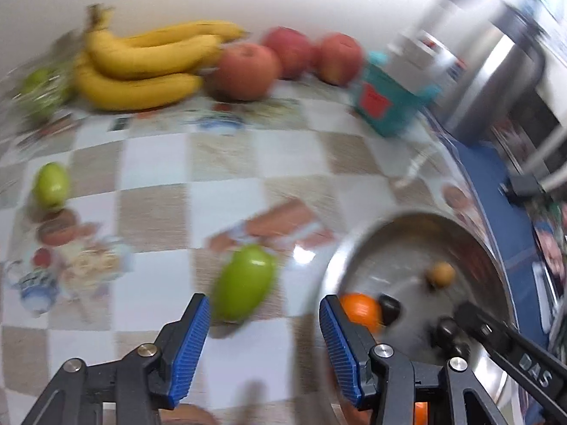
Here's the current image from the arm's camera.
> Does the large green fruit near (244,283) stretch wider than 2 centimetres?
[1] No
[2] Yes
[2]
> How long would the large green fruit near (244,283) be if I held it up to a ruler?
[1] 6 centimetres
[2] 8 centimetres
[1]
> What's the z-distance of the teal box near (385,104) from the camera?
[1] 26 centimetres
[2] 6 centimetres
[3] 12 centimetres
[1]
